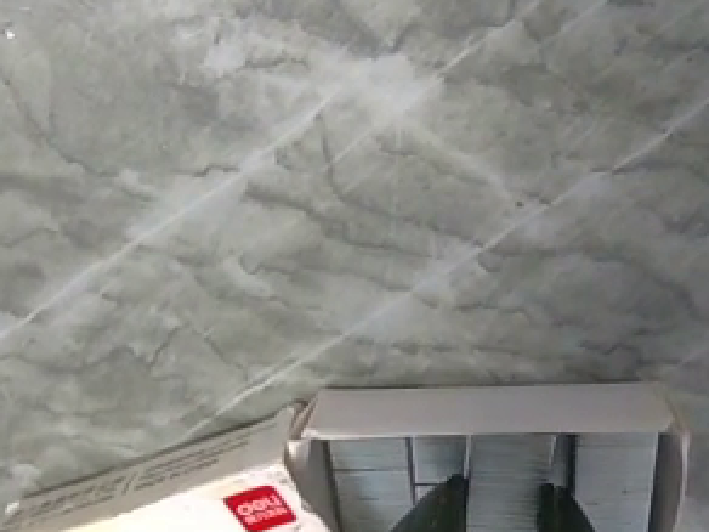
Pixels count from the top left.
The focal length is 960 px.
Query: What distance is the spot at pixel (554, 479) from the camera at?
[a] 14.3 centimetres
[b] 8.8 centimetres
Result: a
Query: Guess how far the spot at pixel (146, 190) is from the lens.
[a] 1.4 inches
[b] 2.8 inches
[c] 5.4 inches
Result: c
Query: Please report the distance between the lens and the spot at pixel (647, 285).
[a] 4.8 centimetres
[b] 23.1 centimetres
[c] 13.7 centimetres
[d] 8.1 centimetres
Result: c
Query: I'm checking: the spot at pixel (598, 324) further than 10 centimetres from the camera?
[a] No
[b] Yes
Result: b
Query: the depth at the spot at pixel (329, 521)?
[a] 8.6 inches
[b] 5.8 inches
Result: b
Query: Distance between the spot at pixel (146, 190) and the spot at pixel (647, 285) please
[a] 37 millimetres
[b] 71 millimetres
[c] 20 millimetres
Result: b
